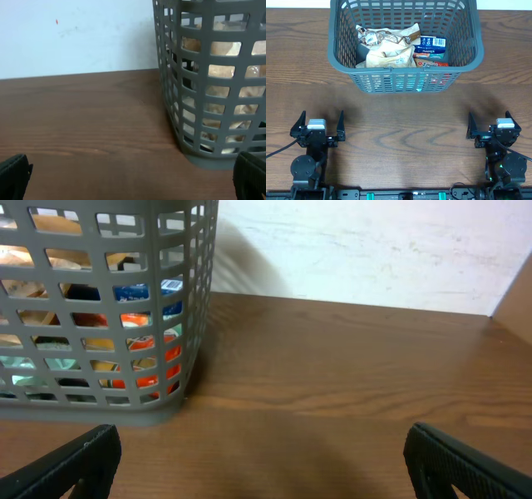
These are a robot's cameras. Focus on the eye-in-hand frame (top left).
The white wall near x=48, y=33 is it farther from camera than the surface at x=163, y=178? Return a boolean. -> True
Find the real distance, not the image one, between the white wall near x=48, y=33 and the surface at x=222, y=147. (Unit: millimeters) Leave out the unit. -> 545
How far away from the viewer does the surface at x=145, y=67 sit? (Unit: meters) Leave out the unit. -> 0.628
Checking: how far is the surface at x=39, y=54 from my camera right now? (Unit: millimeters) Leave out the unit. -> 586
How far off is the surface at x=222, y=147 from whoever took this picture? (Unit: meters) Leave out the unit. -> 0.251
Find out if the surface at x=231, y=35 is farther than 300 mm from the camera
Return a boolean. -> False
